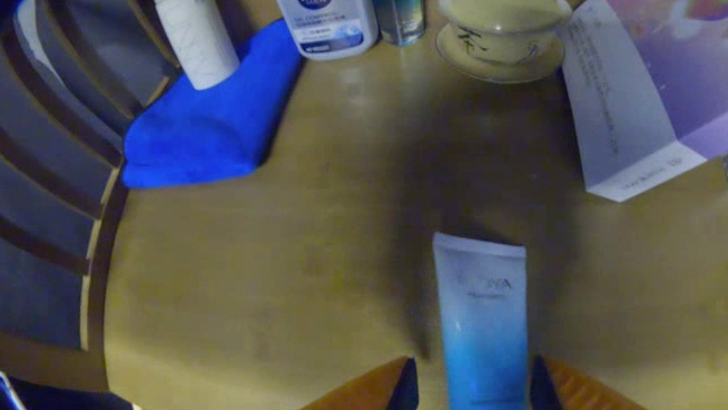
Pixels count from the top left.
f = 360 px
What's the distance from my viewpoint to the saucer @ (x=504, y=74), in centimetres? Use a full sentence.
The z-distance from the camera to the saucer @ (x=504, y=74) is 19.7 cm.
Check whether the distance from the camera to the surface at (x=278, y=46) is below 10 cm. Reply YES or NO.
NO.
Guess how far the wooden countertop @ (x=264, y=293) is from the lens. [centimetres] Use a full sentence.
The wooden countertop @ (x=264, y=293) sits 19.0 cm from the camera.
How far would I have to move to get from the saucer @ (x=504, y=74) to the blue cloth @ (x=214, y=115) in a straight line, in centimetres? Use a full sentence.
The real-world distance between the saucer @ (x=504, y=74) and the blue cloth @ (x=214, y=115) is approximately 19.8 cm.
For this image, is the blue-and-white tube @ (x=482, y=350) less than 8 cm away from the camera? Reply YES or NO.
NO.
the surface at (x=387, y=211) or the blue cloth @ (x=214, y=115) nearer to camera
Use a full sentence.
The nearer to the camera, of the surface at (x=387, y=211) and the blue cloth @ (x=214, y=115), is the surface at (x=387, y=211).
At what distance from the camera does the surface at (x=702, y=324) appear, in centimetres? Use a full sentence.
The surface at (x=702, y=324) lies at roughly 11.3 cm from the camera.
